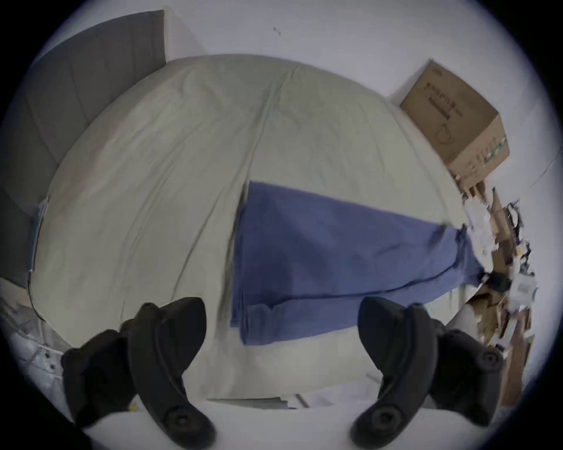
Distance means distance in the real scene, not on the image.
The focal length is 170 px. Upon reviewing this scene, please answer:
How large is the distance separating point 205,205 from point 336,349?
218mm

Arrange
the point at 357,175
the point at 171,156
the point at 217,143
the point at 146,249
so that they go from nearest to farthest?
the point at 146,249 → the point at 171,156 → the point at 217,143 → the point at 357,175

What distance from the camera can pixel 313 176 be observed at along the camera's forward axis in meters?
0.231

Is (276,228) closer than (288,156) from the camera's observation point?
Yes

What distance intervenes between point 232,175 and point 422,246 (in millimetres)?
344

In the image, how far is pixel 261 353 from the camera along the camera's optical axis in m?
0.129

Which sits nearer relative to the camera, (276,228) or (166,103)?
(276,228)

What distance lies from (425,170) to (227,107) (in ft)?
1.886

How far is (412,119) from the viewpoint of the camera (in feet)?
2.329

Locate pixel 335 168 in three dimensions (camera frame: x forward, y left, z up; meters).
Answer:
(0.251, -0.086, 0.093)

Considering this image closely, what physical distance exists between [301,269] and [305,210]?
0.234 ft

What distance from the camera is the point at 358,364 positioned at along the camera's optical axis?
0.453 ft

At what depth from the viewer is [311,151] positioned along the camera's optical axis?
25.5 centimetres

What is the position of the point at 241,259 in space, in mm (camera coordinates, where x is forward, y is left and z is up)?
(159, 40, -33)

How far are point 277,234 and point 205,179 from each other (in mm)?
112

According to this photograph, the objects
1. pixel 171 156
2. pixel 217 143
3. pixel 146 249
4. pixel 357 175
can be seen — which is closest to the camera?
pixel 146 249

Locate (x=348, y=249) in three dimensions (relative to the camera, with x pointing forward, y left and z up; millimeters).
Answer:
(197, -84, -30)

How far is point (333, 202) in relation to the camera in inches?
8.57

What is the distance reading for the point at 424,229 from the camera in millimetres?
257

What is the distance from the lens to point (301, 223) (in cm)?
19.0

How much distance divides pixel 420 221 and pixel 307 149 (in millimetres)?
269

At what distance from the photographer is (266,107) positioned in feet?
0.940

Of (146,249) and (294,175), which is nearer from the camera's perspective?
(146,249)
